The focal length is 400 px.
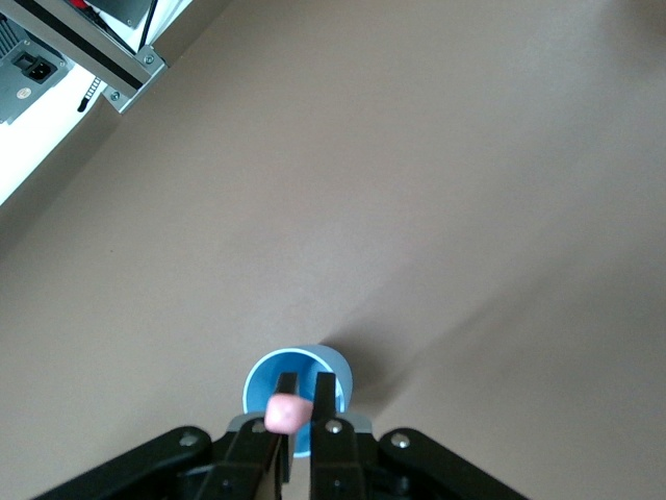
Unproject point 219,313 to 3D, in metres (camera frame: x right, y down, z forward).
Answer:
(-0.125, 0.066, 0.431)

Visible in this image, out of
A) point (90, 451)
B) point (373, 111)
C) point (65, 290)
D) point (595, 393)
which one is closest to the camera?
point (595, 393)

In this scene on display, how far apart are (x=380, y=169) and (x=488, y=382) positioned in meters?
0.229

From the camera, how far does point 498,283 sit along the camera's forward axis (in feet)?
1.230

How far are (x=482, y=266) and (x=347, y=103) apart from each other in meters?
0.216

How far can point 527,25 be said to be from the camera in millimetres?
393

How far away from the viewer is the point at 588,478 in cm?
34.3

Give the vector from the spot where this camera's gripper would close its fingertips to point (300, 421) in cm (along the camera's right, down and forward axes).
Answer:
(0.0, -0.6, -3.8)

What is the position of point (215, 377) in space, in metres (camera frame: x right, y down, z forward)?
(-0.126, 0.133, 0.424)

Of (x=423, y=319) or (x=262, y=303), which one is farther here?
(x=262, y=303)

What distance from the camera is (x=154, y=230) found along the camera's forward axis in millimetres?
457

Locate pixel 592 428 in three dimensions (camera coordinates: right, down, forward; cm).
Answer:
(22.4, 15.4, 34.7)

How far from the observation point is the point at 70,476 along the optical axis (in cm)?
44.9

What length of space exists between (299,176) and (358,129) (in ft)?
0.258

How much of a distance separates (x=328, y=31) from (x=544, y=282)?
342 millimetres

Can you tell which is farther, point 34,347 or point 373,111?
point 34,347

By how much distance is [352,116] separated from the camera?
0.422 m

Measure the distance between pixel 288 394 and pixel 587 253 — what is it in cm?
33.3

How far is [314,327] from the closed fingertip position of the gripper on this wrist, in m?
0.244

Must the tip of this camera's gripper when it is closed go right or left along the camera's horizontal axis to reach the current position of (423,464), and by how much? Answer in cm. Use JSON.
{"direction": "right", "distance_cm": 3.3}

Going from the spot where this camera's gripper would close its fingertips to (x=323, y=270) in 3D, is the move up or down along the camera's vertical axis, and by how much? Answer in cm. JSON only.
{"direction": "up", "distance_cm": 4.1}

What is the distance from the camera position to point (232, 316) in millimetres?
427

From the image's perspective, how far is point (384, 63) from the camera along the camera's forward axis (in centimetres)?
42.0

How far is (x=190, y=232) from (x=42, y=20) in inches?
8.96

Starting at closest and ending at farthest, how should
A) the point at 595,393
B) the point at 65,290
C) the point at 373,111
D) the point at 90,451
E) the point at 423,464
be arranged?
the point at 423,464, the point at 595,393, the point at 373,111, the point at 90,451, the point at 65,290

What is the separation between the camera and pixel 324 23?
17.30 inches
